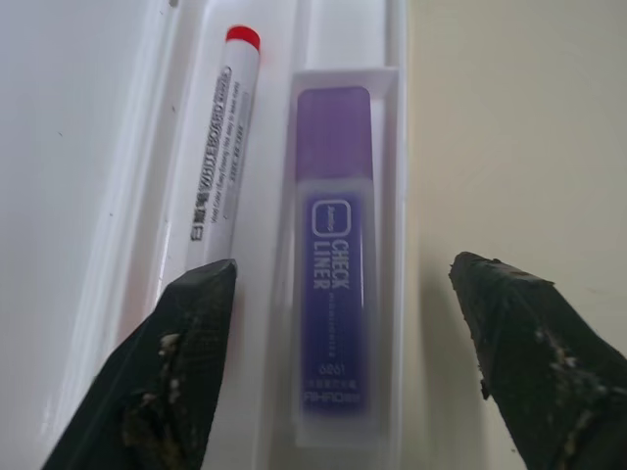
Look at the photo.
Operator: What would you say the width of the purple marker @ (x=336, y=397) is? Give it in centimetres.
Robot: Roughly 2.4 centimetres.
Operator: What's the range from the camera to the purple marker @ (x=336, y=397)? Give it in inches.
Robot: Somewhere near 4.0 inches.
